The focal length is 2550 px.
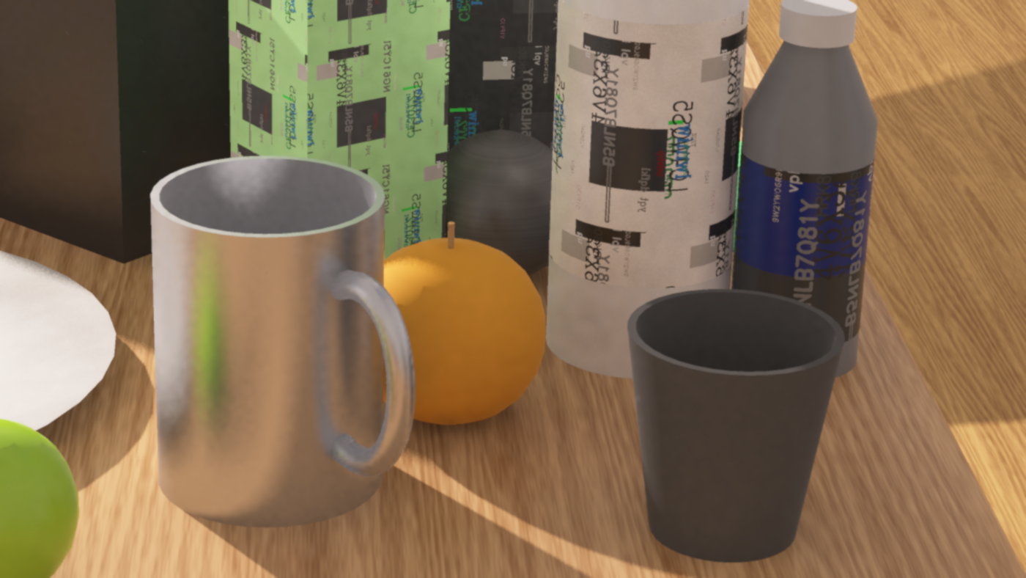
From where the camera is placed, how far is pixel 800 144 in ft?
3.29

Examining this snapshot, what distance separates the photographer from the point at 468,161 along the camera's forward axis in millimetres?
1100

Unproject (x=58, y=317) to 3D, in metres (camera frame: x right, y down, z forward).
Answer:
(-0.187, 0.012, 1.049)

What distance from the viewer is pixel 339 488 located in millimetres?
916

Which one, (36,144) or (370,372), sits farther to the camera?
(36,144)

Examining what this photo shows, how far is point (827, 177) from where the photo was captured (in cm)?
100.7

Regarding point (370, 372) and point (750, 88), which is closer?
point (370, 372)

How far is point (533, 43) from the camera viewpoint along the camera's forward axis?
1.17 meters

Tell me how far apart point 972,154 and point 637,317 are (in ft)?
9.07

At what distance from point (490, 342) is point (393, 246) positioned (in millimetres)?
139

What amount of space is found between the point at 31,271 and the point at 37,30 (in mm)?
114

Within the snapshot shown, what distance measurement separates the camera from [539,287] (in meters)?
1.12

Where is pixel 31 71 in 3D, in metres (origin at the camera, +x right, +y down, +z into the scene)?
(-0.216, -0.097, 1.141)

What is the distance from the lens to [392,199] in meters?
1.08

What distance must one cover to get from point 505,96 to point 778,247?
20.1 centimetres

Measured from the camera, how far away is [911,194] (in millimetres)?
3429

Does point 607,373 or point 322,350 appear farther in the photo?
point 607,373
